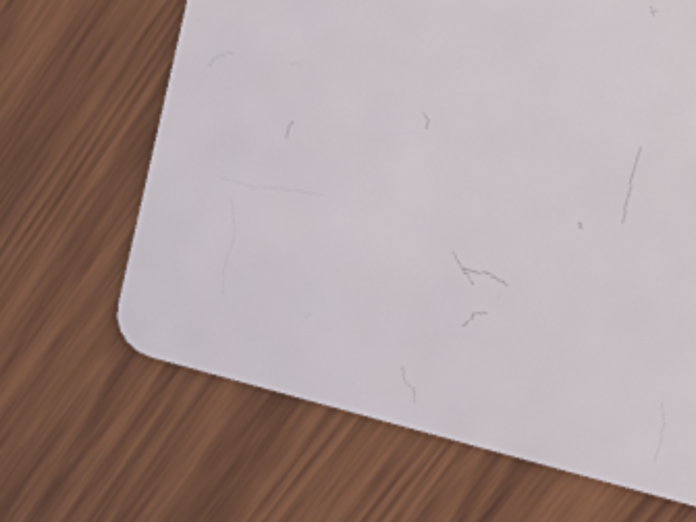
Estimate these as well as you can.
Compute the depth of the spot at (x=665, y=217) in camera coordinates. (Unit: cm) Approximately 29.5 cm.
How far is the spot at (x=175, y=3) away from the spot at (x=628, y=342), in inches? Approximately 5.6 in.
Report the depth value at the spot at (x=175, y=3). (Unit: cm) Approximately 30.5 cm.
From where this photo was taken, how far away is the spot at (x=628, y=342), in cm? Approximately 30.0 cm.
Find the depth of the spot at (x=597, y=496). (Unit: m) Approximately 0.308 m.
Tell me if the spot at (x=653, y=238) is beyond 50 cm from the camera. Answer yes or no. No.
